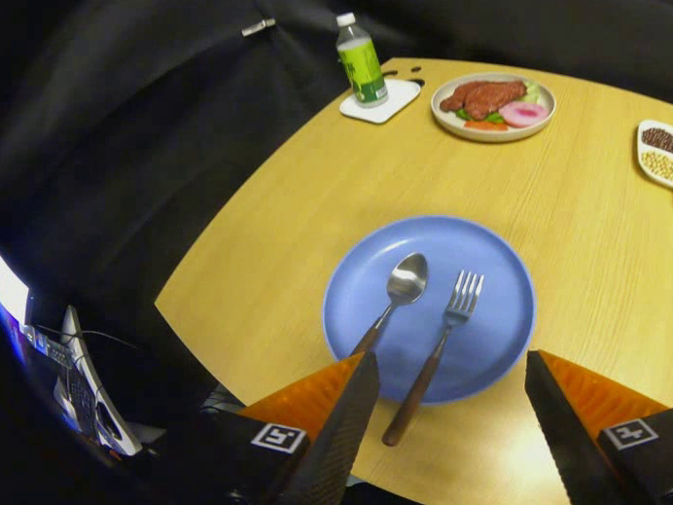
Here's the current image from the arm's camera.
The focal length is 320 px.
What is the distance between the camera and the spot at (390,368)? Measure in metres. About 0.278 meters
is there a bottle here
Reply YES or NO. YES
Is it the spot at (469,147) or the spot at (231,175) that's closer to the camera? The spot at (469,147)
